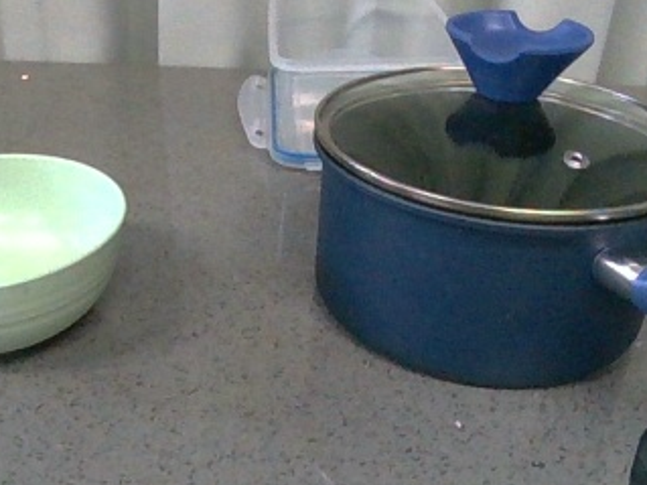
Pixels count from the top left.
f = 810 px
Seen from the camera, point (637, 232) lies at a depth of 321 millimeters.
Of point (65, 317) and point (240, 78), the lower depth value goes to point (65, 317).
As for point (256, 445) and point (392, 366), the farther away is point (392, 366).
